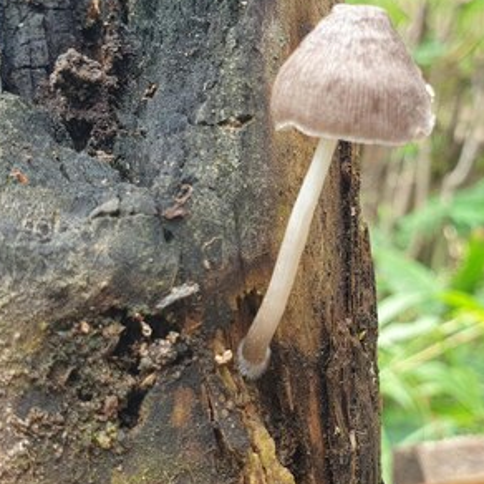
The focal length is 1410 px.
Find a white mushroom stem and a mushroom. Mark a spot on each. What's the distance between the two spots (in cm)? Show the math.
White mushroom stem: pixel (285, 266), depth ~ 22.9 cm
Mushroom: pixel (333, 110), depth ~ 21.5 cm
Difference in the image plane ~ 2.5 cm
Depth difference = 22.9 - 21.5 = 1.4 cm
Distance = sqrt(difference in the image plane**2 + depth difference**2) = sqrt(2.5**2 + 1.4**2) = 2.9 cm
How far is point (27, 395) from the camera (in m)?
0.224
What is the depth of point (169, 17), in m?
0.250
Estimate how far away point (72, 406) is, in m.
0.227
